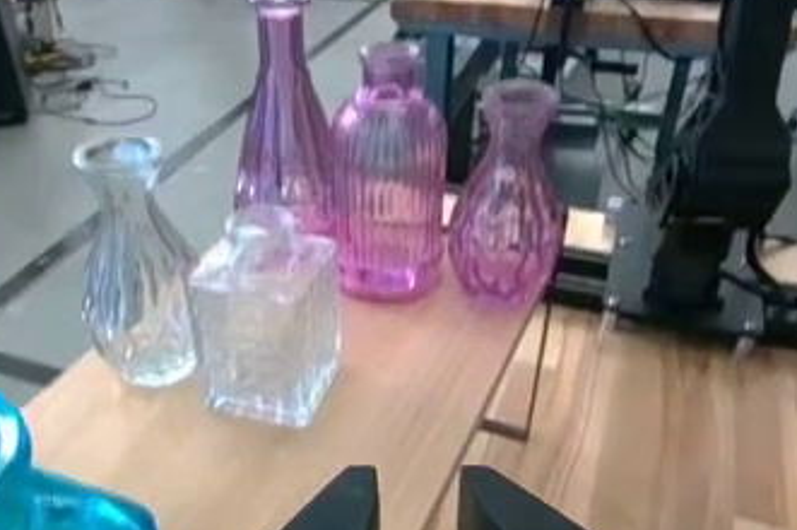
In the direction the gripper is pointing, how far off is the tall pink vase at pixel (509, 213)? Answer in a sentence. Projected onto the approach axis, the distance from the fingertips to the tall pink vase at pixel (509, 213) comes to 300 mm.
From the wrist camera view, how far is the ribbed pink vase at pixel (386, 126) from the fingertips? Answer in a sentence. Right now, the ribbed pink vase at pixel (386, 126) is 303 mm from the gripper tips.
Is the closest approach of the TCP's axis to the tall pink vase at pixel (509, 213) within 45 mm? Yes or no? no
